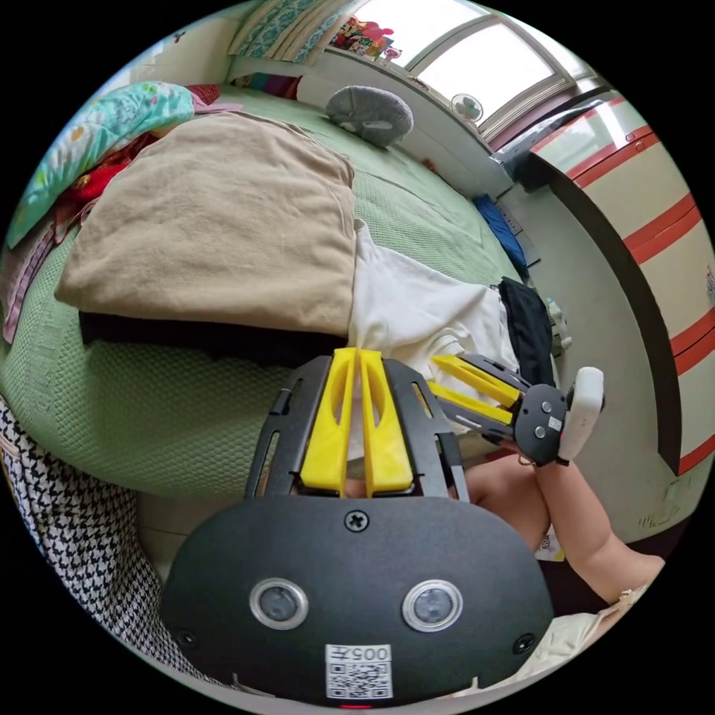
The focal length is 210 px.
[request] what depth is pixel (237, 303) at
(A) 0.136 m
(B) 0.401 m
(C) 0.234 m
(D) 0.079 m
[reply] A
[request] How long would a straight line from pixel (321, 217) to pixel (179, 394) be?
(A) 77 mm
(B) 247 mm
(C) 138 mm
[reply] B
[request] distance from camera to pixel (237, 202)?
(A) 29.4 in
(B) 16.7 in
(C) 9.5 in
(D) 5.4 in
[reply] D
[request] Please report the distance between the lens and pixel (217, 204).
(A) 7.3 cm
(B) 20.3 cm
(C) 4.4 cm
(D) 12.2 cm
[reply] D
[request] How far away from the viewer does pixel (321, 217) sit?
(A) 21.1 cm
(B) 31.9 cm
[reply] A
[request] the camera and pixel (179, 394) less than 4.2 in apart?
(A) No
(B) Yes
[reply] A
